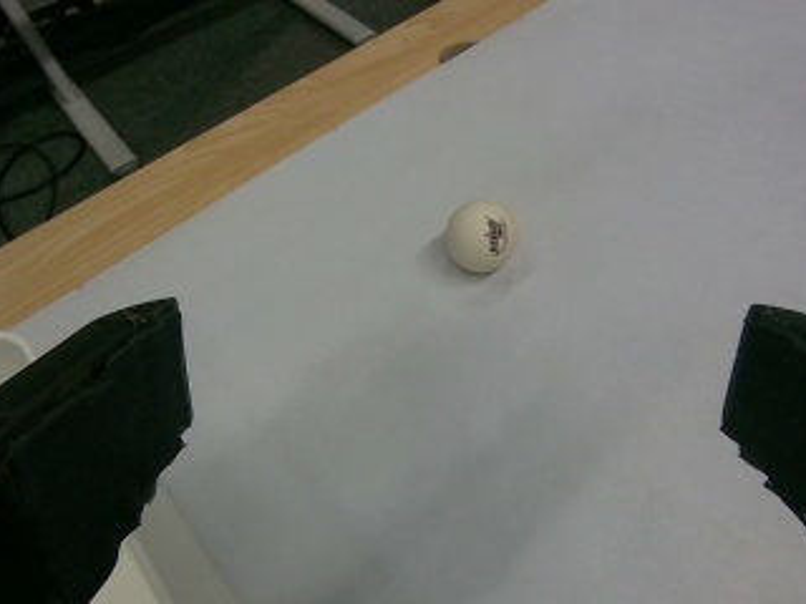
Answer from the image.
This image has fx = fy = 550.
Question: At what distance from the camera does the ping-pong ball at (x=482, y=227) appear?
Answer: Around 28.8 centimeters.

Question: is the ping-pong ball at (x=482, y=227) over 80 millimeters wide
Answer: No

